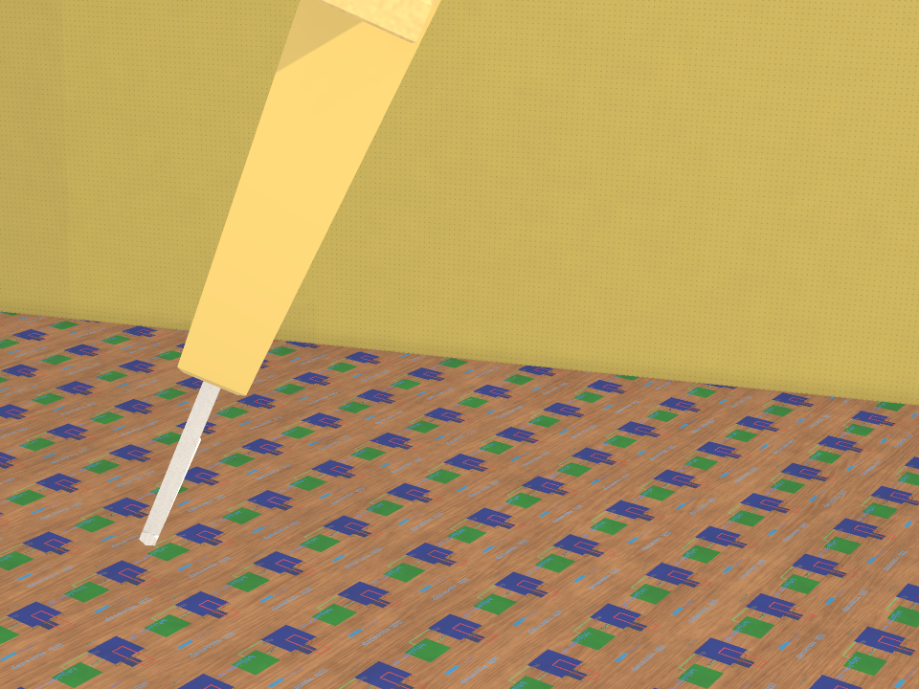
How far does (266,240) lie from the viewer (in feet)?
0.786

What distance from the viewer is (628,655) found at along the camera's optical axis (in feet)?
7.895

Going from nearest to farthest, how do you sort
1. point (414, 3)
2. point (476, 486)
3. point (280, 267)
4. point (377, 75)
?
point (414, 3) → point (377, 75) → point (280, 267) → point (476, 486)

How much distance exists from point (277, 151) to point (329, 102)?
0.040ft

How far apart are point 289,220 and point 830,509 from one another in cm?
282.5

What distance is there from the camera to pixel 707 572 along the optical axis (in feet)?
8.800

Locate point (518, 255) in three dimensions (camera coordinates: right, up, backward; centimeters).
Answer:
(13.8, 20.8, -362.0)

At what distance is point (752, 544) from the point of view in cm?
279.0

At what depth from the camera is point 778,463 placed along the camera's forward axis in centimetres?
315.3

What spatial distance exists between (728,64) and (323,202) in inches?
127.73

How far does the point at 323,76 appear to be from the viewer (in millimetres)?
222

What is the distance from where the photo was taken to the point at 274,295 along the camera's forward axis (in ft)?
0.805

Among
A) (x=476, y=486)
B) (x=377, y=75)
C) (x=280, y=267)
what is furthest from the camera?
(x=476, y=486)

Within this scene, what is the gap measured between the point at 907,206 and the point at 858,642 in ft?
4.068

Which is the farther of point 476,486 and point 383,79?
point 476,486

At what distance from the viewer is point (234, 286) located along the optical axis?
24.5cm

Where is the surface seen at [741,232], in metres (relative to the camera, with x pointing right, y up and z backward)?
(0.636, 0.254, -3.471)

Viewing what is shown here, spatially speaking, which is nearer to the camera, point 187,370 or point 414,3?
point 414,3

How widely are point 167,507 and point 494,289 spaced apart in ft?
11.072

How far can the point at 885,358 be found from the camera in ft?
11.410

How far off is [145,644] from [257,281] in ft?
7.434

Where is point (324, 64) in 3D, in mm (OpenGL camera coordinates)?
(-19, 40, -221)
